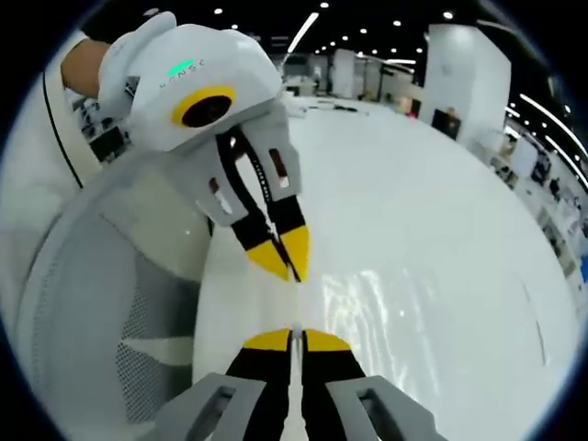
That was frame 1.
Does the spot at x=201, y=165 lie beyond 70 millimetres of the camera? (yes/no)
Yes.
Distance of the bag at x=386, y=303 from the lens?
190 millimetres.
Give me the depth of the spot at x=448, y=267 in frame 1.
216 millimetres.
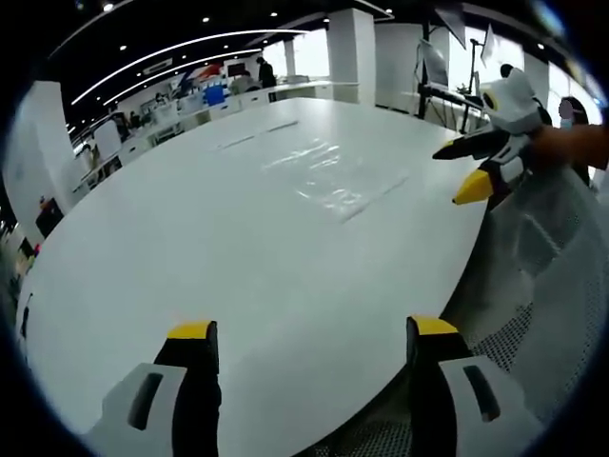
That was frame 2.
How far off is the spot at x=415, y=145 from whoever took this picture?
426 millimetres.
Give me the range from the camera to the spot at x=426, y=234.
215 millimetres.
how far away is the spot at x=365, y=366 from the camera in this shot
124 millimetres.
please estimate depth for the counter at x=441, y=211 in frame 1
303 millimetres.
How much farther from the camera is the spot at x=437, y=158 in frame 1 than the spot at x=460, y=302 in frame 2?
356 millimetres.
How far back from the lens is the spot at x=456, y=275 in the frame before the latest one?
207 millimetres.
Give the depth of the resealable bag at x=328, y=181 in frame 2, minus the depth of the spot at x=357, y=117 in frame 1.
-477 millimetres.
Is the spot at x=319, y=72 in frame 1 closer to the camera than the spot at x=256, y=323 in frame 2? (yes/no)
No.
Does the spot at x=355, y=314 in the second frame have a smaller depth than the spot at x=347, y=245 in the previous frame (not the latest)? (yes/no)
Yes.
